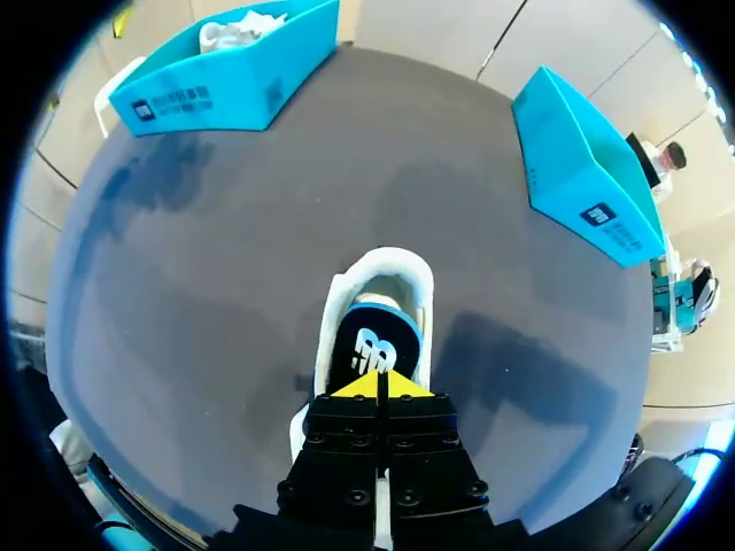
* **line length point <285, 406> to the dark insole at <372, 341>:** 5.6 in
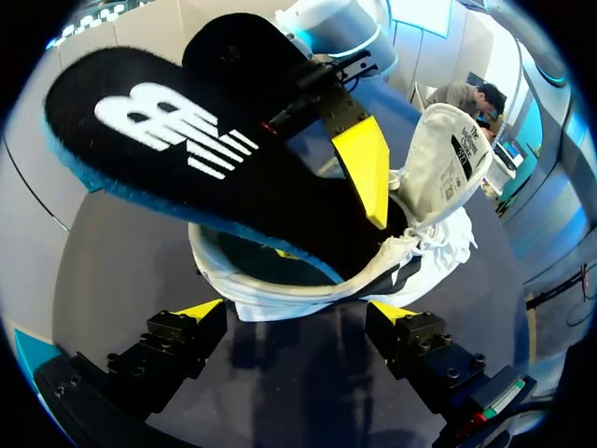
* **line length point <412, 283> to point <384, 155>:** 5.1 in
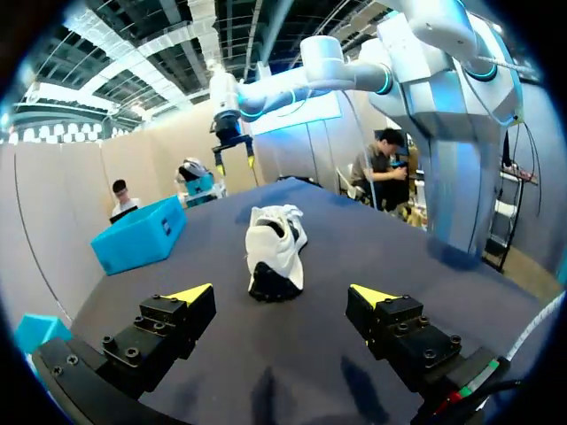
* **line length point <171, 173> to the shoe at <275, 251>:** 106.0 in
